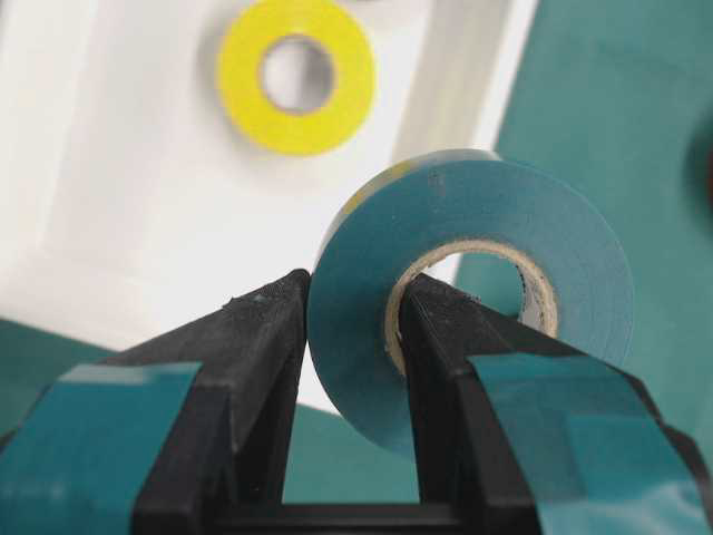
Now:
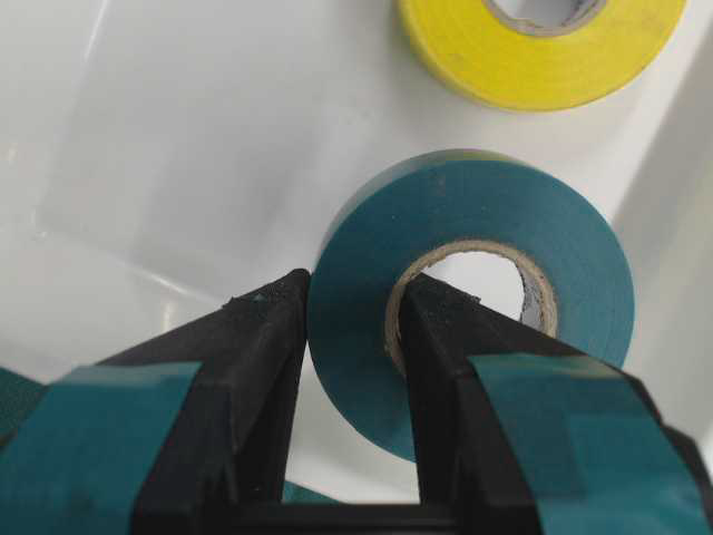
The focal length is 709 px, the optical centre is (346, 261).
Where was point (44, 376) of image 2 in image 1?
[51, 328]
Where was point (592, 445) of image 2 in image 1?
on the gripper
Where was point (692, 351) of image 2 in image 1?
hidden
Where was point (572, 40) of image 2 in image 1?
[319, 115]
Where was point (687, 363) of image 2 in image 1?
hidden
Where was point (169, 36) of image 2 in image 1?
[106, 135]
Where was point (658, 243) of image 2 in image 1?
hidden
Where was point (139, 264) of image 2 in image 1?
[102, 268]
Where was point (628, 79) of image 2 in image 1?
[355, 132]
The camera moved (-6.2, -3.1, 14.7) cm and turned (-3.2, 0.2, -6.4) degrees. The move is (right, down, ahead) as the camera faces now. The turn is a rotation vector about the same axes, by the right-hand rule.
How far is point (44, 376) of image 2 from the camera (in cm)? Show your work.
Match in image 1: (51, 328)
Lens distortion: small
With the camera's turn undone = (51, 328) rotated by (3.2, -0.2, 6.4) degrees = (45, 255)
Parallax in y = 255 - 376 = -121 px
Pixels from centre = 255 - 261 = -6 px
Depth = (focal length * move down - pixels from centre * move ahead) / parallax = (709 * (-3.1) - (-6) * 14.7) / (-121) = (-2197.9 - (-88.2)) / (-121) = -2109.7 / (-121) = 17.4 cm
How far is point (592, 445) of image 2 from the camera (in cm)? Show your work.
Match in image 1: it moves with the camera, so can't triangulate
Estimated depth ≈ 7.1 cm
